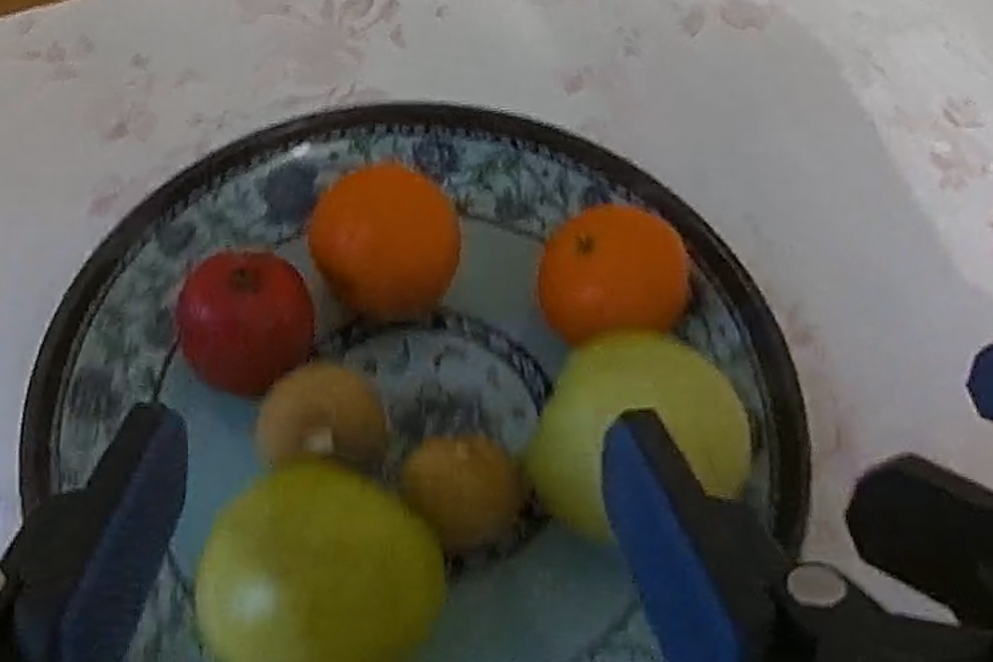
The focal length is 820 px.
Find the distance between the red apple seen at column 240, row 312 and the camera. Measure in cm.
16.9cm
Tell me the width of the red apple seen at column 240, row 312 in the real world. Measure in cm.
3.0cm
